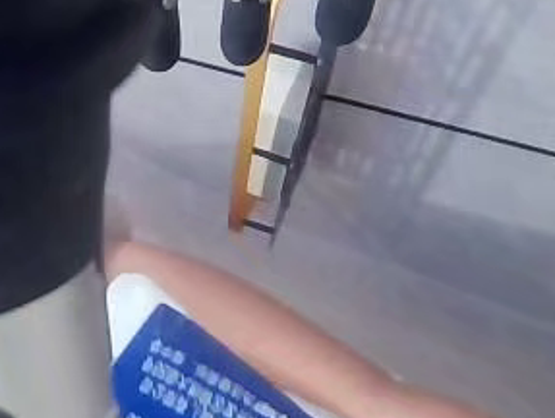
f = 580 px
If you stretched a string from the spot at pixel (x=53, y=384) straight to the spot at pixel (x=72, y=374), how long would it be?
0.003 m
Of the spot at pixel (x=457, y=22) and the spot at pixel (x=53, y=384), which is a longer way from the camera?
the spot at pixel (x=457, y=22)
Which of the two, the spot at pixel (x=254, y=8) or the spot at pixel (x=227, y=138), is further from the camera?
the spot at pixel (x=227, y=138)
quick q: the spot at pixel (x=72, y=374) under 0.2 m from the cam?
yes
